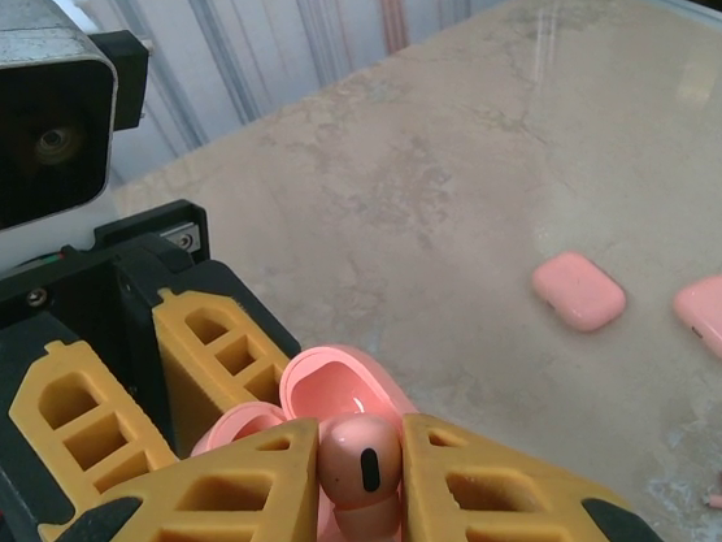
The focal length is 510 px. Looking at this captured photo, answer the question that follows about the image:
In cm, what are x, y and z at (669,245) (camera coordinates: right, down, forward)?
(23.3, -2.0, 38.5)

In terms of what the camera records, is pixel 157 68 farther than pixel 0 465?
Yes

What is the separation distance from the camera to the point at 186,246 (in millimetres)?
169

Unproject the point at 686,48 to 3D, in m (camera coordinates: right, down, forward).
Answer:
(0.338, -0.231, 0.522)

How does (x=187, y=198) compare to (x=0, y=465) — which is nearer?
(x=0, y=465)

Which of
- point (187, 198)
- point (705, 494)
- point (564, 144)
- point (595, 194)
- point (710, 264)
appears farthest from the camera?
point (187, 198)

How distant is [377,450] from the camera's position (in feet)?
0.279

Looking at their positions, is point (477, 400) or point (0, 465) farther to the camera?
point (477, 400)

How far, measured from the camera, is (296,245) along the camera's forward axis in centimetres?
45.7

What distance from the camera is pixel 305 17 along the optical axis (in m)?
0.606

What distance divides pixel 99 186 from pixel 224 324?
0.046 meters

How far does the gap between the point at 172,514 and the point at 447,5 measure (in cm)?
75.1

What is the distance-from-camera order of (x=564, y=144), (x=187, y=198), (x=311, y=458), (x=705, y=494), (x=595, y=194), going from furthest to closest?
1. (x=187, y=198)
2. (x=564, y=144)
3. (x=595, y=194)
4. (x=705, y=494)
5. (x=311, y=458)

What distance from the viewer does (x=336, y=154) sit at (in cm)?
52.3

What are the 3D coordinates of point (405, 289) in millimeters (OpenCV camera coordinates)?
(35, 14, 407)

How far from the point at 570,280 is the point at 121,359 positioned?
0.302 metres

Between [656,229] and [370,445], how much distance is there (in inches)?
15.37

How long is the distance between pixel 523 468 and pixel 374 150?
467 millimetres

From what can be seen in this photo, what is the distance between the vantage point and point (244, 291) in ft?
0.467

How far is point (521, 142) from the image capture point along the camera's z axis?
1.585 feet

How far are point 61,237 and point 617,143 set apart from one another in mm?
459

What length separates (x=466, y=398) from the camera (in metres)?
0.345

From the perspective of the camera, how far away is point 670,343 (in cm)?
34.0
